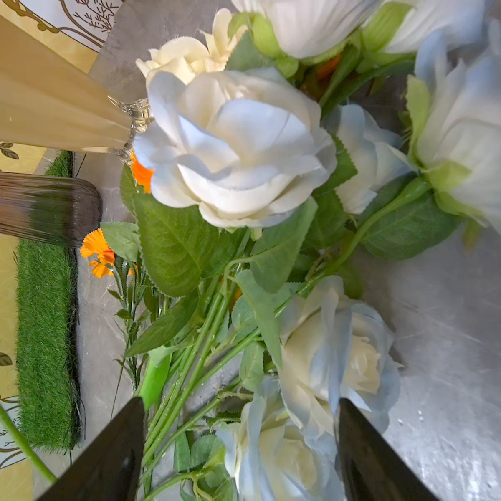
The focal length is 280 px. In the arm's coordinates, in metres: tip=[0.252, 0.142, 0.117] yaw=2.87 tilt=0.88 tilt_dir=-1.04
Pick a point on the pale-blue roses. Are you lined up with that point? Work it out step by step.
Pale-blue roses: at (333, 347)
Spot straight below the gripper: (312, 374)
Error right in the picture ≈ 0.009 m
Error up in the picture ≈ 0.013 m
Picture right, in the arm's axes = (cos(yaw), sin(yaw)) = (cos(2.87), sin(2.87)) = (-0.963, 0.268)
Picture up, in the arm's axes = (-sin(yaw), cos(yaw)) = (-0.268, -0.963)
Move = error right × picture right + error up × picture up = 0.009 × (-0.963, 0.268) + 0.013 × (-0.268, -0.963) = (-0.012, -0.010) m
Target = tip + move = (0.252, 0.142) + (-0.012, -0.010) = (0.240, 0.132) m
Length of the move = √((-0.012)² + (-0.010)²) = 0.016 m
Lined up (within 0.02 m)? 0.016 < 0.02, so yes
